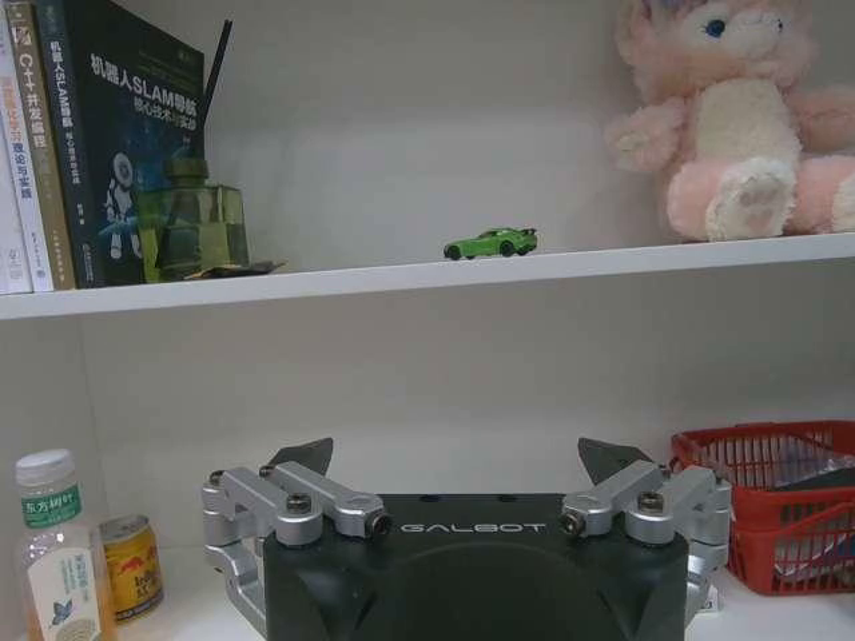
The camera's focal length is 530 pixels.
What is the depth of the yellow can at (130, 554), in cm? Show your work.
True size ≈ 10.1 cm
Edges: (125, 518), (141, 615)
Size in pixels = √((141 - 125)² + (615 - 518)²) = 98 px
Depth = focal length · true size / size in pixels = 530 · 10.1 / 98 = 54.6 cm
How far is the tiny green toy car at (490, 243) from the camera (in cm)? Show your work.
True size ≈ 7.8 cm
Edges: (445, 246), (537, 240)
Size in pixels = √((537 - 445)² + (246 - 240)²) = 92 px
Depth = focal length · true size / size in pixels = 530 · 7.8 / 92 = 44.9 cm
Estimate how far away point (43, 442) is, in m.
0.581
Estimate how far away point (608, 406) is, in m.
0.650
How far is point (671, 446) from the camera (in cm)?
65.5
